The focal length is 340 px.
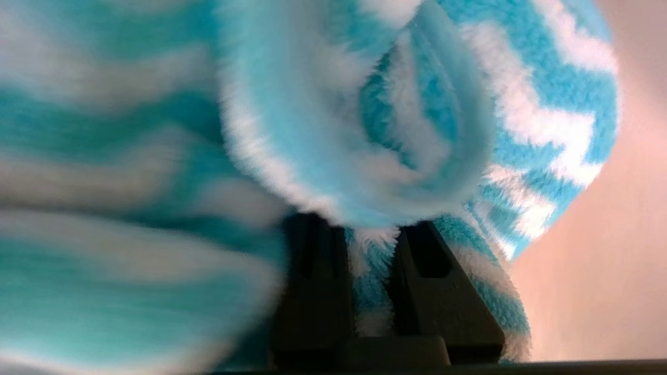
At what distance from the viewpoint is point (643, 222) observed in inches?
6.23

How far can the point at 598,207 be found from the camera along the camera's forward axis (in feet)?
0.521

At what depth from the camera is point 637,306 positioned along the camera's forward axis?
157 mm

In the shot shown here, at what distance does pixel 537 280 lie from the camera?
0.166m

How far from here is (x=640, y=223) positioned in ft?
0.518

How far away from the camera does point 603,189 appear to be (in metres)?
0.160
